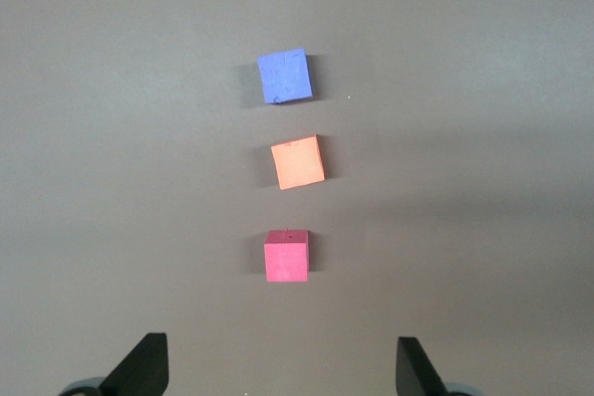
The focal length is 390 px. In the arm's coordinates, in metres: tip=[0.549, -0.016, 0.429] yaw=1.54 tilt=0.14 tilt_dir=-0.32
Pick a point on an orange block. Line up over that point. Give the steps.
Orange block: at (299, 162)
Spot straight below the gripper: (311, 189)
Error right in the image ≈ -0.014 m
Error up in the image ≈ 0.048 m
Image right, in the arm's axes = (cos(yaw), sin(yaw)) = (cos(1.54), sin(1.54)) = (0.031, 1.000)
Image up, in the arm's axes = (-sin(yaw), cos(yaw)) = (-1.000, 0.031)
Move = error right × image right + error up × image up = -0.014 × (0.031, 1.000) + 0.048 × (-1.000, 0.031) = (-0.048, -0.013) m
New position = tip + move = (0.549, -0.016) + (-0.048, -0.013) = (0.501, -0.029) m
Length of the move = √((-0.048)² + (-0.013)²) = 0.050 m
Lined up before moving (within 0.02 m)? 0.050 ≥ 0.02, so no
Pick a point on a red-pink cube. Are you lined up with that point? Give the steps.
Red-pink cube: at (286, 255)
Spot straight below the gripper: (311, 189)
Error right in the image ≈ -0.036 m
Error up in the image ≈ -0.086 m
Image right, in the arm's axes = (cos(yaw), sin(yaw)) = (cos(1.54), sin(1.54)) = (0.031, 1.000)
Image up, in the arm's axes = (-sin(yaw), cos(yaw)) = (-1.000, 0.031)
Move = error right × image right + error up × image up = -0.036 × (0.031, 1.000) + (-0.086) × (-1.000, 0.031) = (0.085, -0.039) m
New position = tip + move = (0.549, -0.016) + (0.085, -0.039) = (0.634, -0.055) m
Length of the move = √(0.085² + (-0.039)²) = 0.094 m
Lined up (within 0.02 m)? 0.094 ≥ 0.02, so no
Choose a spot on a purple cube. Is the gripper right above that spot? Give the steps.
Purple cube: at (285, 75)
Spot straight below the gripper: (311, 189)
Error right in the image ≈ -0.030 m
Error up in the image ≈ 0.157 m
Image right, in the arm's axes = (cos(yaw), sin(yaw)) = (cos(1.54), sin(1.54)) = (0.031, 1.000)
Image up, in the arm's axes = (-sin(yaw), cos(yaw)) = (-1.000, 0.031)
Move = error right × image right + error up × image up = -0.030 × (0.031, 1.000) + 0.157 × (-1.000, 0.031) = (-0.158, -0.025) m
New position = tip + move = (0.549, -0.016) + (-0.158, -0.025) = (0.391, -0.041) m
Length of the move = √((-0.158)² + (-0.025)²) = 0.160 m
Lined up (within 0.02 m)? 0.160 ≥ 0.02, so no
